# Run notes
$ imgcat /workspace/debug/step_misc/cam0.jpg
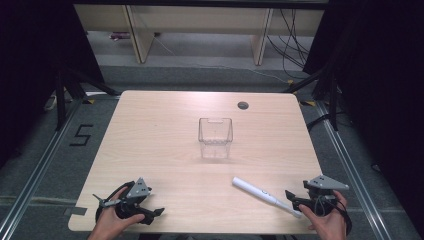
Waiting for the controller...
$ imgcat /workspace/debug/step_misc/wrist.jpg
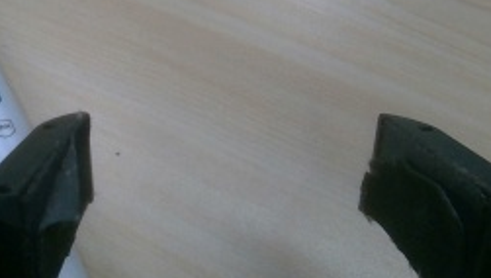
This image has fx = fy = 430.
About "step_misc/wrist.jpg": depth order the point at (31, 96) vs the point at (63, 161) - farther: the point at (31, 96)
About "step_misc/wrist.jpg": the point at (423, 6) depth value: 21 centimetres
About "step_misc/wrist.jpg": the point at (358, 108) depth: 18 centimetres
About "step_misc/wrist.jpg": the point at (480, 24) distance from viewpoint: 21 centimetres
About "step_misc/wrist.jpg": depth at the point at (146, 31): 18 centimetres
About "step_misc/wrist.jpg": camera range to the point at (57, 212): 7 centimetres
